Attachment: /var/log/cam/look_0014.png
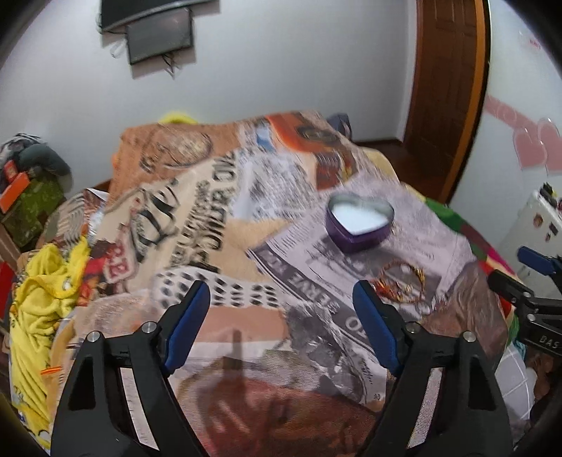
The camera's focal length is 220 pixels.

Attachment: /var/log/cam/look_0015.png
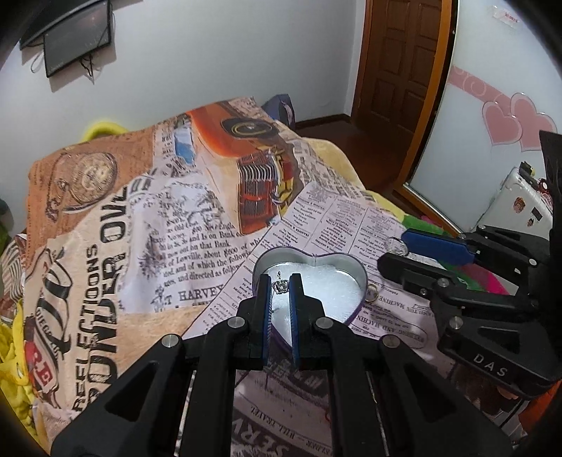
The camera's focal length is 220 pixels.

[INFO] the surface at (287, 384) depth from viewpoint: 13.8 cm
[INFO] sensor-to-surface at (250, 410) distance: 12.2 cm
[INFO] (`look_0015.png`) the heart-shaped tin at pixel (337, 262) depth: 19.2 cm
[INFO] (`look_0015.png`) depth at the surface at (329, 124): 186.9 cm
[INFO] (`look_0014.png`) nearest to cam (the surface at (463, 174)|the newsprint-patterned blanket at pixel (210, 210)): the newsprint-patterned blanket at pixel (210, 210)
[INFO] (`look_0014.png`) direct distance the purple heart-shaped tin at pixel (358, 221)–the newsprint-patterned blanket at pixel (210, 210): 21.3 cm
